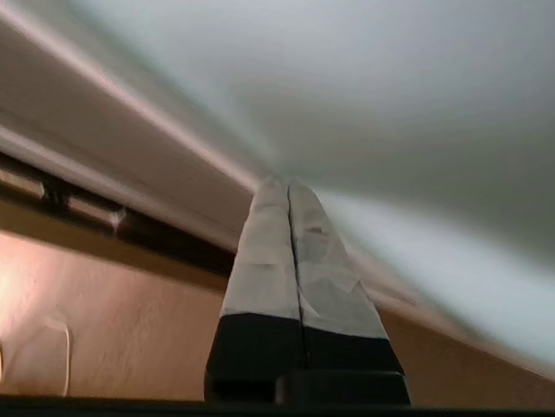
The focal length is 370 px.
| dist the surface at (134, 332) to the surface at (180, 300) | 0.22 m. |
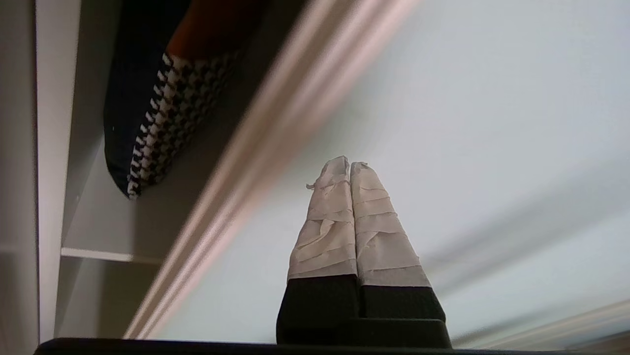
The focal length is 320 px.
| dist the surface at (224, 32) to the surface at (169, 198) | 0.26 m. |
